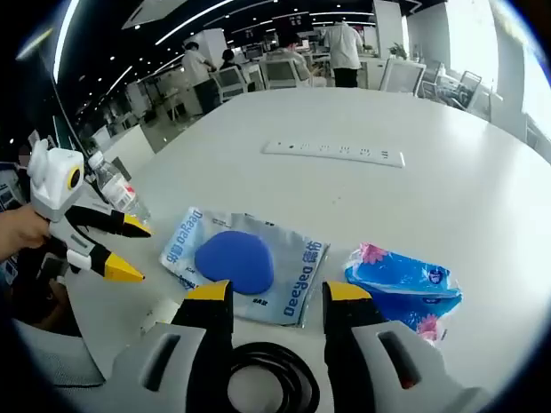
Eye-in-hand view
In terms of distance from the camera, does the spot at (375, 206) exceed the spot at (248, 125)? True or false? false
Compute the depth of the spot at (352, 269) in camera coordinates. Report lengths in cm. Number only. 15.5
What's the range from the camera to the spot at (387, 182), in cm? Number only. 26.5
